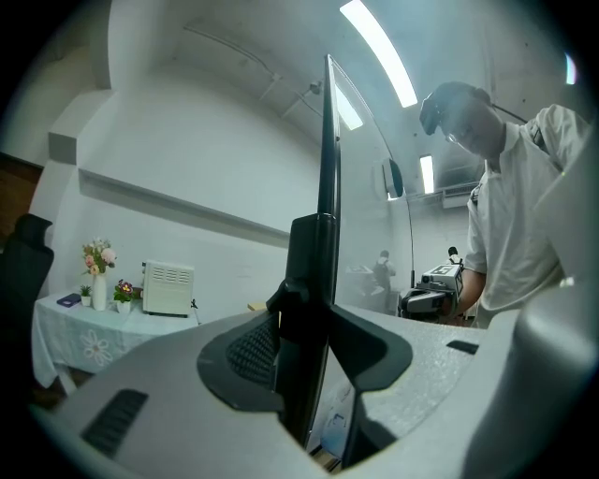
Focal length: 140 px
What's the distance to point (x=313, y=200) from the camera position? Round it. around 199 cm
Tell me the distance from the viewpoint to point (x=249, y=277). Round it. around 135 cm
If I drew a straight line from point (x=410, y=171) to point (x=274, y=240), how long would it be? Round it. around 339 cm
Between point (x=274, y=240) and point (x=249, y=222), which is at greater depth? point (x=274, y=240)
What depth would a depth sensor at the camera report for point (x=410, y=171)? Round it. around 263 cm
Estimate the distance between the camera and point (x=229, y=222). Round it. around 125 cm
Depth of point (x=314, y=166) from the viewer? Round it. around 207 cm
